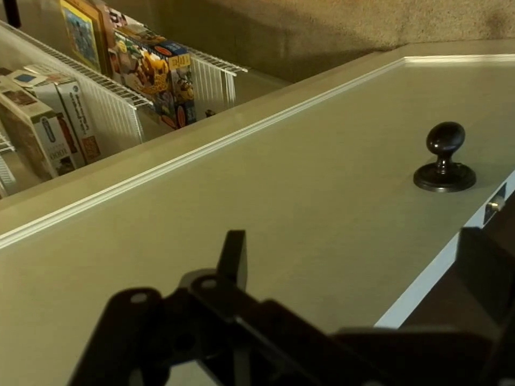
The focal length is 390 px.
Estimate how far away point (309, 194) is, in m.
0.54
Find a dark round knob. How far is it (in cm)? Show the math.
Pixel: (446, 134)
Edges: (431, 152), (459, 124)
Size in pixels = √((459 − 431)² + (152 − 124)²) = 40 px
Physical size ≈ 4.6 cm
Distance = focal length × physical size ÷ size in pixels = 390 × 4.6 ÷ 40 = 44.8 cm
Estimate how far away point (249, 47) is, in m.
2.05
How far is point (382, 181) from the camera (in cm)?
52.4
